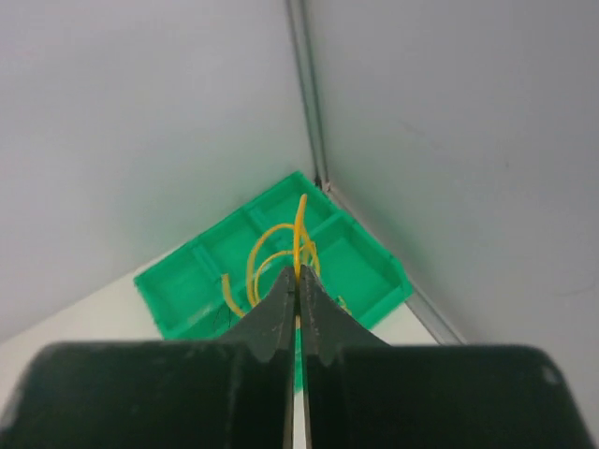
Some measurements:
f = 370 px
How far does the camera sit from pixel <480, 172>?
14.9 inches.

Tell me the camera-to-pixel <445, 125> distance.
15.4 inches.

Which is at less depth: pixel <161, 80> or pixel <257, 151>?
Pixel <161, 80>.

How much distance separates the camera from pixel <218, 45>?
20.3 inches.

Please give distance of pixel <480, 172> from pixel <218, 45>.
15.4 inches.

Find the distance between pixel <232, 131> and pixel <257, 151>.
2.8 inches.

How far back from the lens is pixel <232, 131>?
24.8 inches.

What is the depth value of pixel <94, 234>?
24.8 inches.

